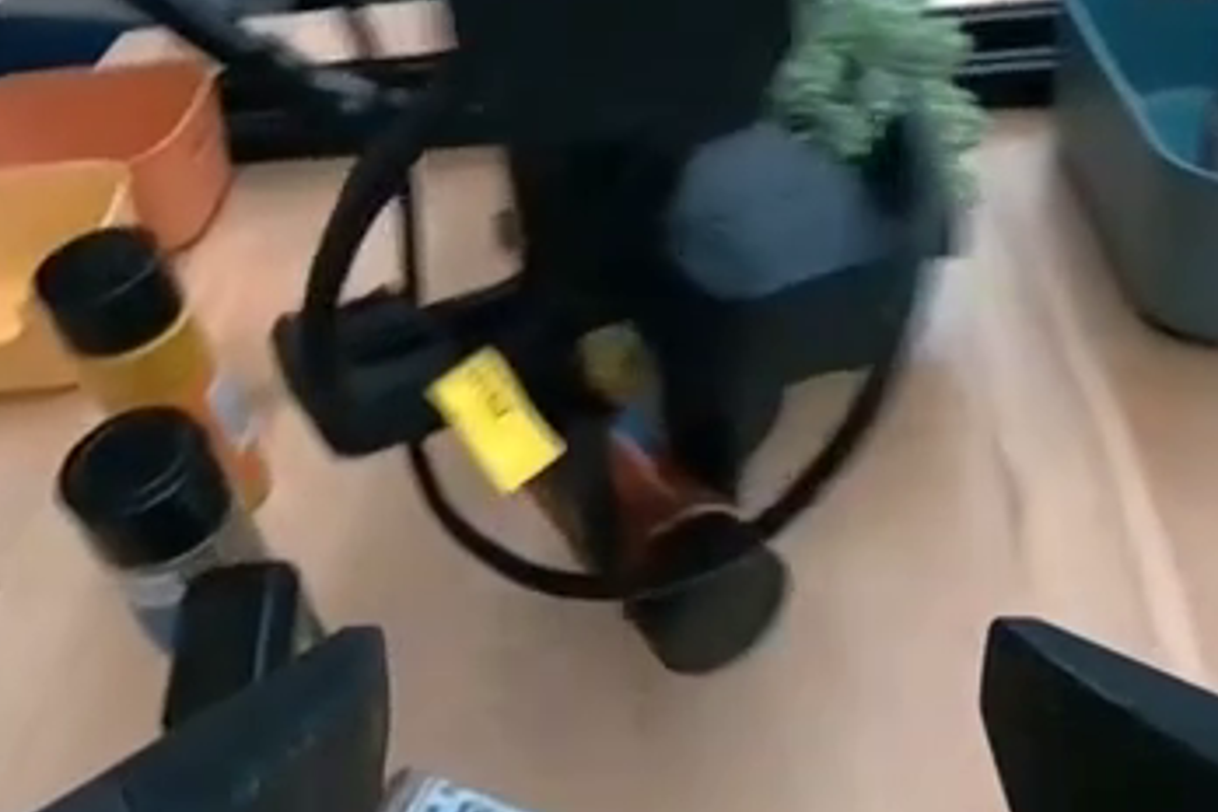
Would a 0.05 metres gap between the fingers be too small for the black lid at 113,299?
No
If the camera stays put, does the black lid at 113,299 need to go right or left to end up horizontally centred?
Right
